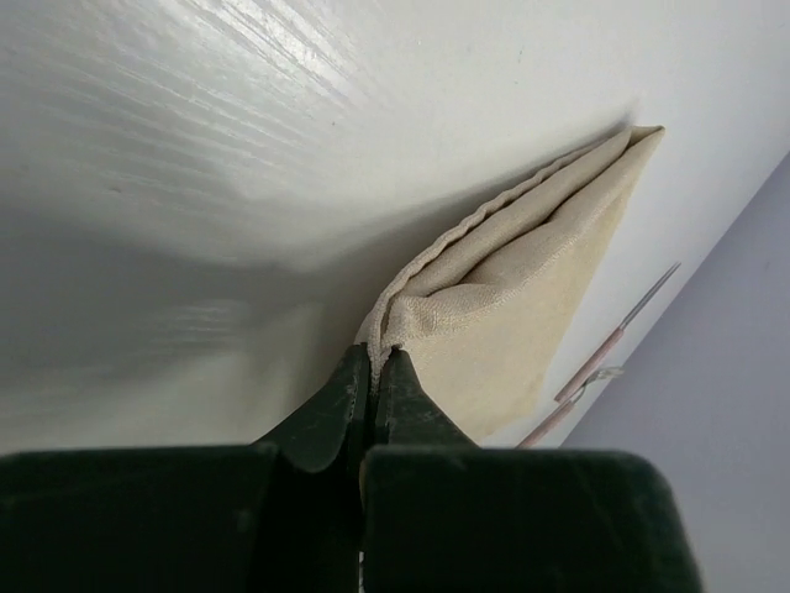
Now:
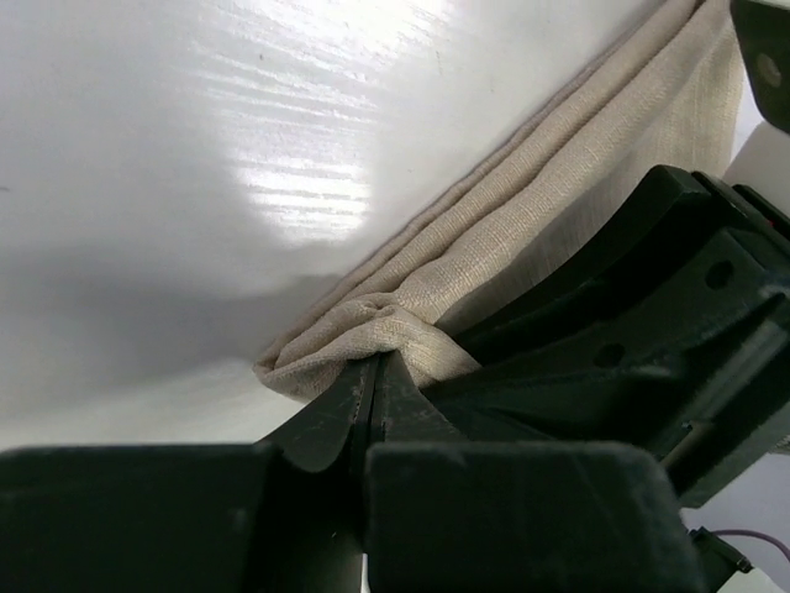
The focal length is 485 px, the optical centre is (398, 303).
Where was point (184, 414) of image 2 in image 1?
[177, 410]
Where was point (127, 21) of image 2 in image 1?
[270, 68]
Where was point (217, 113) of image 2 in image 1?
[302, 148]
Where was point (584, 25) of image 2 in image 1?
[538, 134]
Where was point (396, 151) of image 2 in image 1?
[405, 202]
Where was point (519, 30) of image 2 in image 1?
[501, 129]
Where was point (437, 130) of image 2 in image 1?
[434, 191]
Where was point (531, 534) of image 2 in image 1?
on the gripper
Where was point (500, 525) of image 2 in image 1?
on the gripper
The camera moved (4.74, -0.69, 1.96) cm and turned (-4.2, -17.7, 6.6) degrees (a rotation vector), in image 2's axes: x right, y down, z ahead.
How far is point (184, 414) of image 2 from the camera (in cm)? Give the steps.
Same point in image 1: (177, 410)
Lens distortion: small
With the camera's turn undone = (177, 410) rotated by (4.2, 17.7, -6.6) degrees = (352, 380)
Disparity in x = 352 − 184 = 168 px
Pixels from centre = 352 − 398 = -46 px
Depth = (focal length × move right − pixels from centre × move ahead) / disparity = (485 × 4.74 − (-46) × 1.96) / 168 = (2298.9 − (-90.16)) / 168 = 2389.06 / 168 = 14.2 cm
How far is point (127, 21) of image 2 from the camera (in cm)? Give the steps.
Same point in image 1: (270, 68)
Lens distortion: small
With the camera's turn undone = (270, 68) rotated by (4.2, 17.7, -6.6) degrees = (393, 41)
Disparity in x = 393 − 127 = 266 px
Pixels from centre = 393 − 398 = -5 px
Depth = (focal length × move right − pixels from centre × move ahead) / disparity = (485 × 4.74 − (-5) × 1.96) / 266 = (2298.9 − (-9.8)) / 266 = 2308.7 / 266 = 8.7 cm
